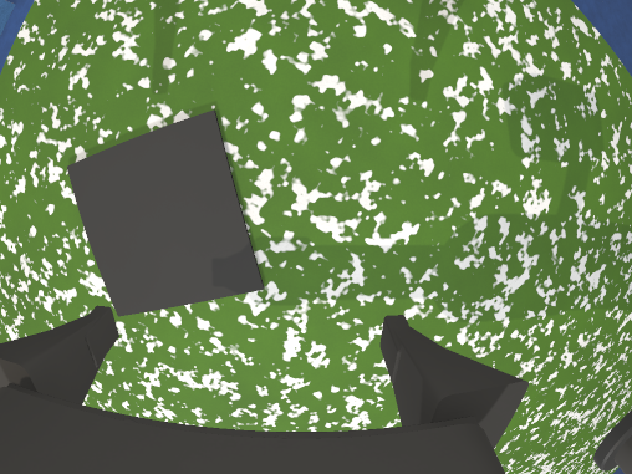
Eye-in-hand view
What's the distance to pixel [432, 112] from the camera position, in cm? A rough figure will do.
About 14cm.
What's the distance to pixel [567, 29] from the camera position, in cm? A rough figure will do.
About 13cm.
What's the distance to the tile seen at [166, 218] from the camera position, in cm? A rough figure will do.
About 15cm.
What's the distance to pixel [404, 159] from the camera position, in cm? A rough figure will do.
About 15cm.
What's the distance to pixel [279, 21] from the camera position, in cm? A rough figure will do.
About 13cm.
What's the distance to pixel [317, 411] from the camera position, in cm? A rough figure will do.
About 19cm.
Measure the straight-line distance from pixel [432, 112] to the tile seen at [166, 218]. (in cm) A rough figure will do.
About 14cm.
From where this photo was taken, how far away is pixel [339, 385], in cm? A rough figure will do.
About 18cm.
